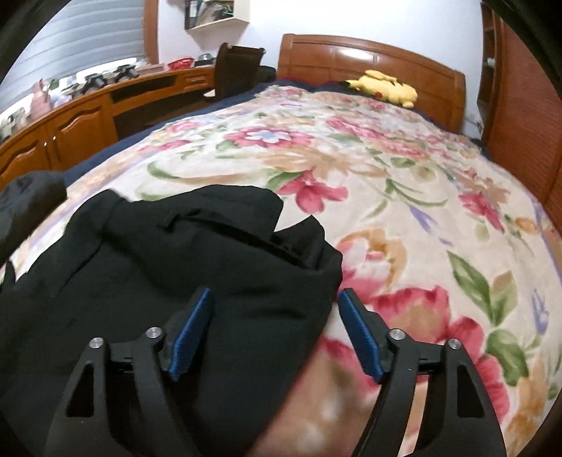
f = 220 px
1. Point to a black garment.
(x=158, y=281)
2. Farther one, the plush or the spot at pixel (x=269, y=348)?
The plush
3. Next: the spot at pixel (x=253, y=409) or the spot at pixel (x=280, y=367), which is closer to the camera?
The spot at pixel (x=253, y=409)
4. Point to the blanket.
(x=404, y=197)
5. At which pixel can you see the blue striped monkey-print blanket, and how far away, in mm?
Blue striped monkey-print blanket not visible
6. Looking at this photo, is the spot at pixel (x=326, y=323) or the spot at pixel (x=403, y=76) farther from where the picture was taken?
The spot at pixel (x=403, y=76)
